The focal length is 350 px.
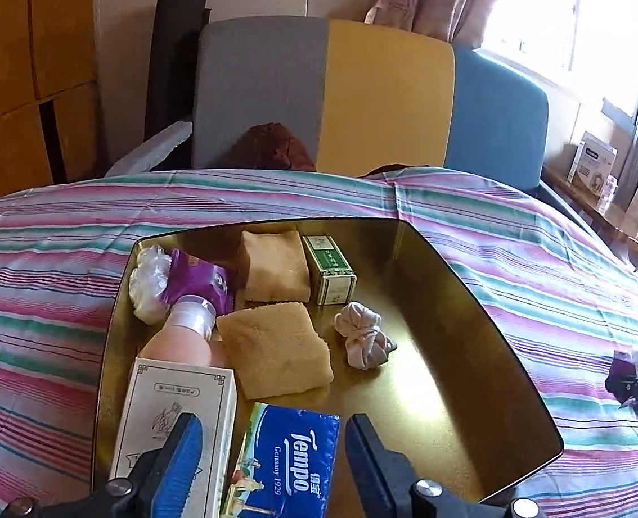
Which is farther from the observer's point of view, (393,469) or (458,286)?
(458,286)

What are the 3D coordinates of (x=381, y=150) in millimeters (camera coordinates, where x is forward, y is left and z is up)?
(985, -188, 327)

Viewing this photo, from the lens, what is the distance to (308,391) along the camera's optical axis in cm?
23.5

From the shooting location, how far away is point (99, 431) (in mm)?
136

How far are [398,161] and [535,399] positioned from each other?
35.33 inches

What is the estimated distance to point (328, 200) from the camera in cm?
50.0

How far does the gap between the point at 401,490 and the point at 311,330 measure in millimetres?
164

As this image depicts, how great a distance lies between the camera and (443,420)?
22.8 centimetres

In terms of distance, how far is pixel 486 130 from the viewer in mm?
945

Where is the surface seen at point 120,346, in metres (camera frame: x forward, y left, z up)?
(0.204, 0.136, -0.056)

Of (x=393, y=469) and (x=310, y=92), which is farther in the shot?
(x=310, y=92)

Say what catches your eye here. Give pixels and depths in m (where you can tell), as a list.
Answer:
- clear cap (194, 315)
- pale scrunchie (363, 336): 0.250 m
- blue Tempo tissue pack (286, 471): 0.155 m
- tall white carton (212, 442): 0.129 m
- small green-and-white box (331, 271): 0.297 m
- white crumpled bag (147, 284): 0.256 m

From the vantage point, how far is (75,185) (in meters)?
0.512

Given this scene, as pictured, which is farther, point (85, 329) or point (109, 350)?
point (85, 329)

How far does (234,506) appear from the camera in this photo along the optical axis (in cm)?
13.6

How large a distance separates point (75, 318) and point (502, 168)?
115.3cm

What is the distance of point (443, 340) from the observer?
0.962 ft

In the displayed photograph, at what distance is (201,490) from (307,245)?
0.241 meters
